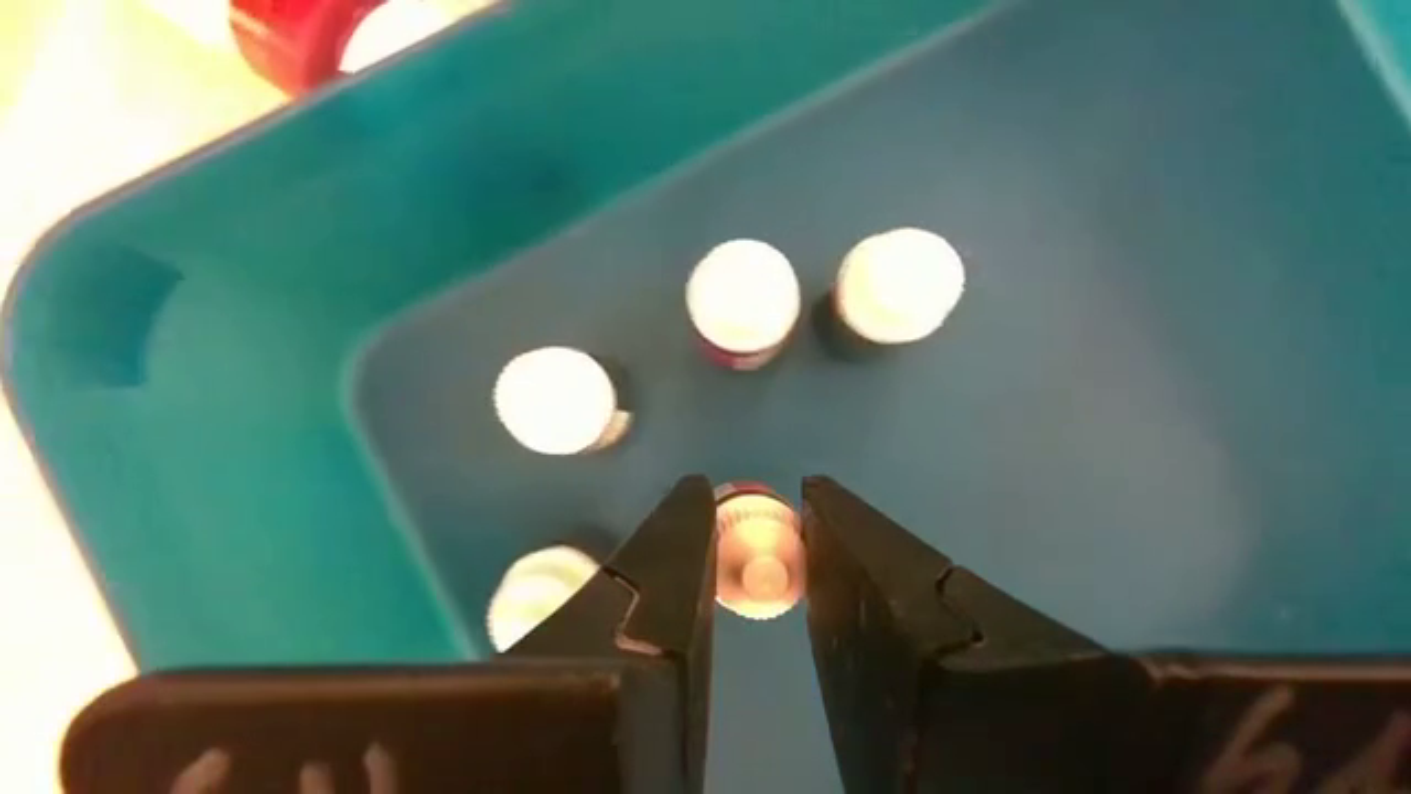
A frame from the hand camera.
Q: Seen from the camera, in which direction would pushing the white cap at (898, 287) sideways never bring it nearer to the small white-capped bottle at (561, 411): left or right?
A: Right.
Q: Answer true or false: the small white-capped bottle at (561, 411) is to the left of the white cap at (898, 287).
A: True.
Q: In a top-to-bottom list of what's in the photo, would the small white-capped bottle at (561, 411) be placed after the white cap at (898, 287)?
A: Yes.
